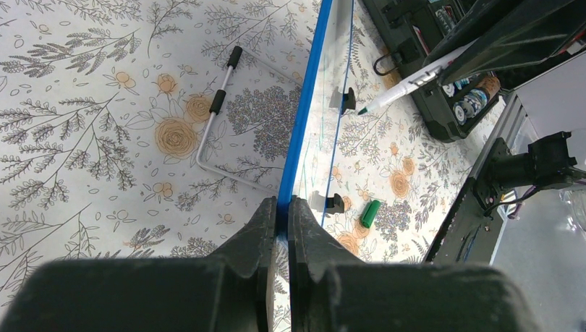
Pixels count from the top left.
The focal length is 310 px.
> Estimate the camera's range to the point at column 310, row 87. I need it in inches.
Roughly 6.3 inches from the viewpoint.
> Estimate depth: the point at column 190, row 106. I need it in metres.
It's roughly 0.314 metres from the lens.
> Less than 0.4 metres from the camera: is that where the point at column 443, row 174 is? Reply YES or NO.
NO
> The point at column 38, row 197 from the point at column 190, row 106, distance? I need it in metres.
Somewhere around 0.147 metres.
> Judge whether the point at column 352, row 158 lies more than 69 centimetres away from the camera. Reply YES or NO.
NO
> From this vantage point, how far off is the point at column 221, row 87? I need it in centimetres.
Approximately 33.7 centimetres.
